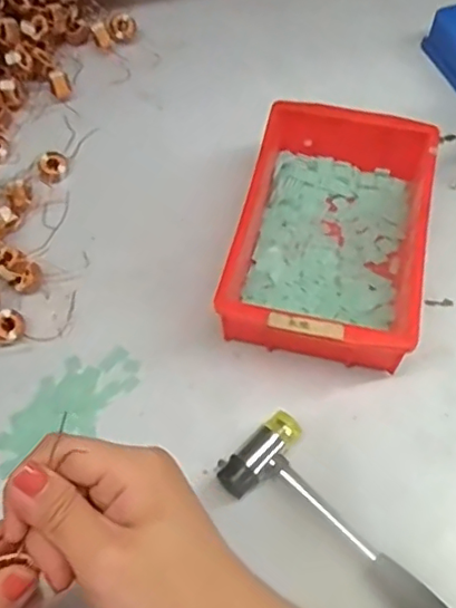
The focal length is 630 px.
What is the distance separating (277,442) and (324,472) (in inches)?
1.43

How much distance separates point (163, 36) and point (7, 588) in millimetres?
526

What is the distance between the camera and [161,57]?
61.6 centimetres

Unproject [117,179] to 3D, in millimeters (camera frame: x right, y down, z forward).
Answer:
(-96, -110, 554)

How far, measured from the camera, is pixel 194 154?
0.59m

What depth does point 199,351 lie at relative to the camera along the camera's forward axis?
467 millimetres

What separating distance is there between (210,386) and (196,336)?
0.140ft

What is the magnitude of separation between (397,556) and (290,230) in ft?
0.82

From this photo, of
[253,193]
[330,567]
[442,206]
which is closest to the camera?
[330,567]

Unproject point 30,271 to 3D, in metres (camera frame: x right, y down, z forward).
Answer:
(-0.146, -0.025, 0.473)

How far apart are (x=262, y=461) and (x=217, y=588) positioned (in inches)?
5.75

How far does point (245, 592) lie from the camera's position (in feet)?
0.88

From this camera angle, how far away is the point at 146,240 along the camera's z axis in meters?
0.53

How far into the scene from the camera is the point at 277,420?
0.42 meters

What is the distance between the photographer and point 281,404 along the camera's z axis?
17.13 inches

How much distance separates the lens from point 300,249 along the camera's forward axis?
497 mm

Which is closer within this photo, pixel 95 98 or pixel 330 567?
pixel 330 567

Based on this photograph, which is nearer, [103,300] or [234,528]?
[234,528]

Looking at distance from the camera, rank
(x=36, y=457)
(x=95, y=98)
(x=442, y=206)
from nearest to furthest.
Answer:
(x=36, y=457), (x=442, y=206), (x=95, y=98)

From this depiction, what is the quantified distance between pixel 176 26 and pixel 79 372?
37.8cm

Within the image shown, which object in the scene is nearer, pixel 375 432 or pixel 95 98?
pixel 375 432

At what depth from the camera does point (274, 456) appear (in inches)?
16.01

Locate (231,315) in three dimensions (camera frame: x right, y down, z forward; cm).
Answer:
(0.3, 0.7, 42.1)
